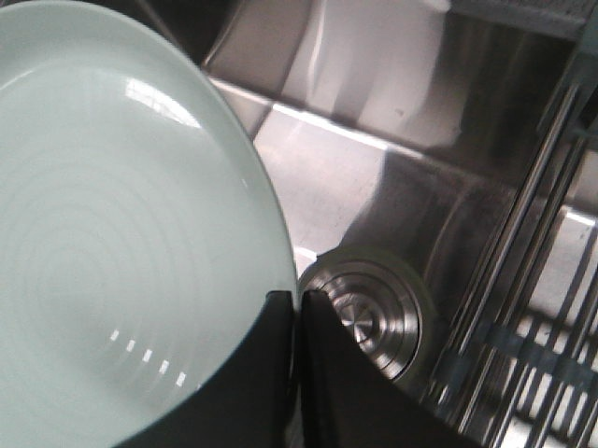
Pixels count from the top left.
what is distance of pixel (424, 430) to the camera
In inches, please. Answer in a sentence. Seen from the camera, pixel (424, 430) lies at a depth of 2.5 in.
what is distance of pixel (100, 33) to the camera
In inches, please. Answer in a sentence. Seen from the camera, pixel (100, 33) lies at a depth of 6.1 in.
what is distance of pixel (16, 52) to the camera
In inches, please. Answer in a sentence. Seen from the camera, pixel (16, 52) lies at a depth of 6.6 in.
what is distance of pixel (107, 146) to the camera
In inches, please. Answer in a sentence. Seen from the camera, pixel (107, 146) lies at a depth of 6.5 in.
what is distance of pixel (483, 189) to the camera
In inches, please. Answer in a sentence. Seen from the camera, pixel (483, 189) lies at a depth of 15.5 in.
